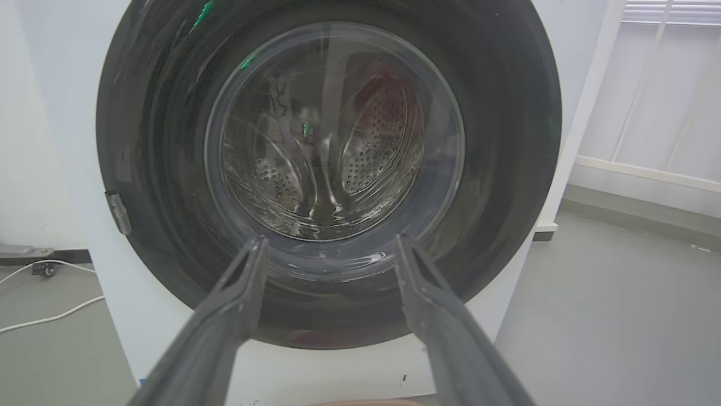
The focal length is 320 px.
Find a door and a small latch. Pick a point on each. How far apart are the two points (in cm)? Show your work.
Door: pixel (497, 162), depth ≈ 36.7 cm
Small latch: pixel (119, 213), depth ≈ 33.8 cm
Difference across the image ≈ 42.1 cm
Depth difference = 36.7 − 33.8 = 2.9 cm
Straight-line distance = √(difference across the image² + depth difference²) = √(42.1² + 2.9²) = 42.2 cm
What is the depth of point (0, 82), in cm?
75.5
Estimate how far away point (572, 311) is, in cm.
89.9
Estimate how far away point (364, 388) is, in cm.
58.0
